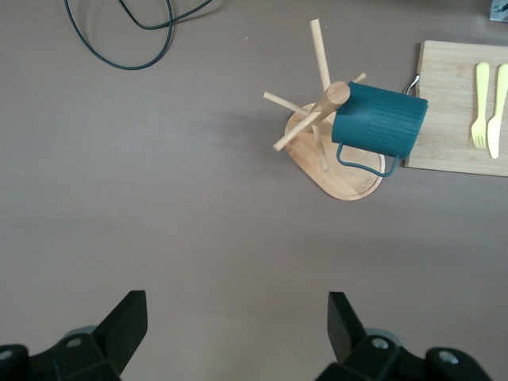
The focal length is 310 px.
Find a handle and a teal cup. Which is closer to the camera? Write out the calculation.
Handle: pixel (482, 67), depth ≈ 57.2 cm
Teal cup: pixel (379, 121), depth ≈ 35.9 cm
Depths: 35.9 < 57.2
Closer: teal cup
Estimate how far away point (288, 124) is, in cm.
60.4
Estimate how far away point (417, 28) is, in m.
0.588
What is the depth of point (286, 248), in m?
0.636
